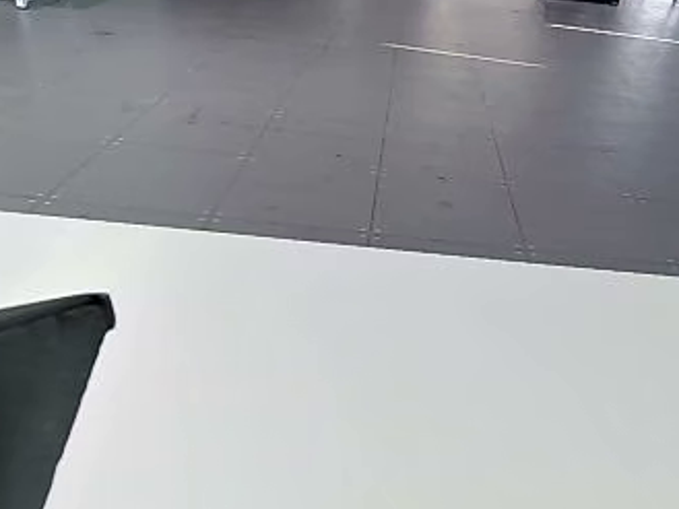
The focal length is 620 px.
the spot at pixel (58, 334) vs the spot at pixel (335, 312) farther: the spot at pixel (335, 312)
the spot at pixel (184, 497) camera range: 10.2in
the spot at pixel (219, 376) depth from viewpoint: 12.6in
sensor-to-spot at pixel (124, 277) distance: 15.5in
